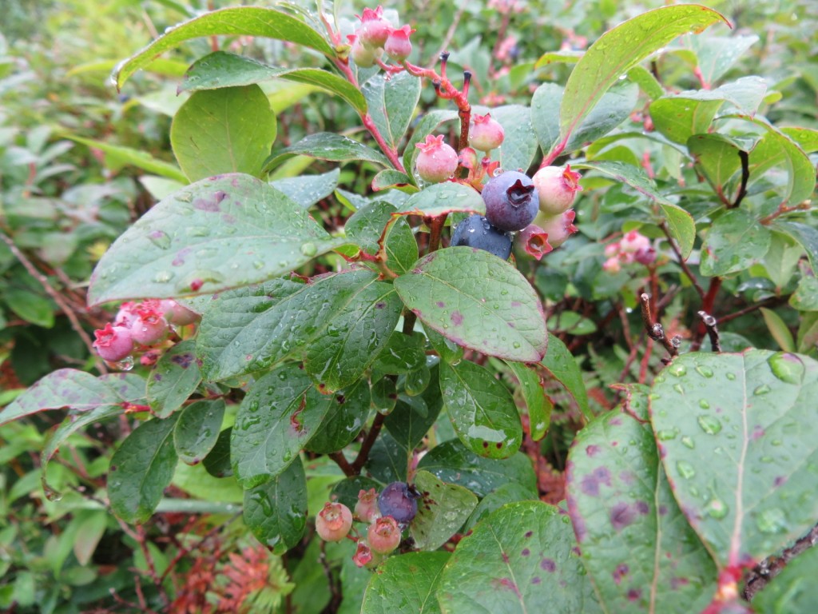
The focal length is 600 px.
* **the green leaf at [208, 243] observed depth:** 3.6 inches.
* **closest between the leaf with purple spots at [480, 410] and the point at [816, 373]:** The point at [816, 373].
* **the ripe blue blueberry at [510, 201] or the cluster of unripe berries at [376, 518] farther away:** The cluster of unripe berries.
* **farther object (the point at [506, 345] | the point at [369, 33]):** The point at [369, 33].
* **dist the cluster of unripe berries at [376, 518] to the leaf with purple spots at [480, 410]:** 1.4 inches.
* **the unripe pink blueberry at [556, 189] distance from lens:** 4.5 inches.
